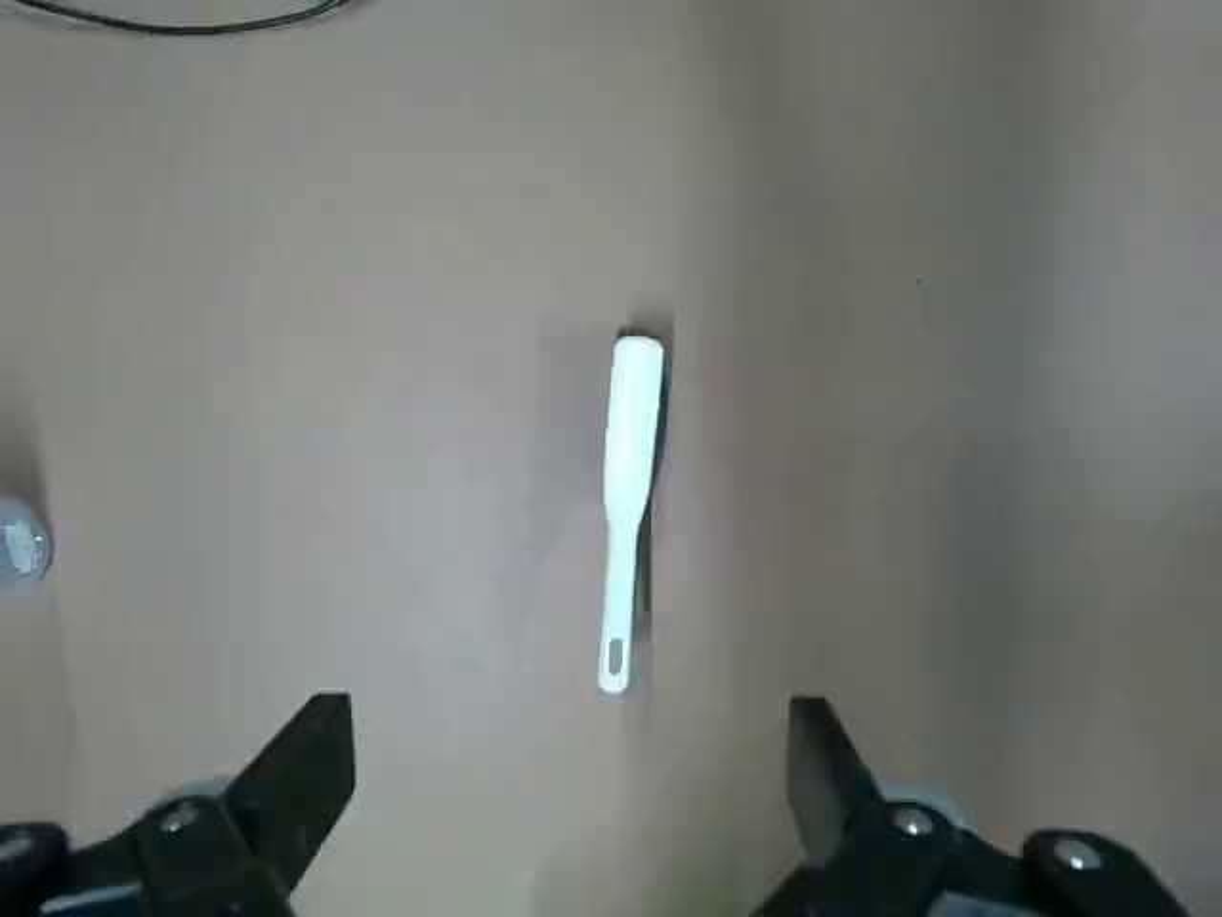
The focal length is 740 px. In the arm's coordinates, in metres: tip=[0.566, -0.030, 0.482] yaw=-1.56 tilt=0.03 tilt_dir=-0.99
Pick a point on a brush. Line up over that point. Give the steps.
Brush: pixel (631, 495)
Spot straight below the gripper: (599, 466)
Offset right in the picture ≈ 0.024 m
Offset up in the picture ≈ -0.017 m
Picture right, in the arm's axes = (cos(yaw), sin(yaw)) = (cos(-1.56), sin(-1.56)) = (0.011, -1.000)
Picture up, in the arm's axes = (-sin(yaw), cos(yaw)) = (1.000, 0.011)
Move = offset right · picture right + offset up · picture up = 0.024 · (0.011, -1.000) + (-0.017) · (1.000, 0.011) = (-0.017, -0.024) m
Goal = tip + move = (0.566, -0.030) + (-0.017, -0.024) = (0.549, -0.054) m
Length of the move = √((-0.017)² + (-0.024)²) = 0.029 m
Lined up before the move (within 0.02 m)? 0.029 ≥ 0.02, so no
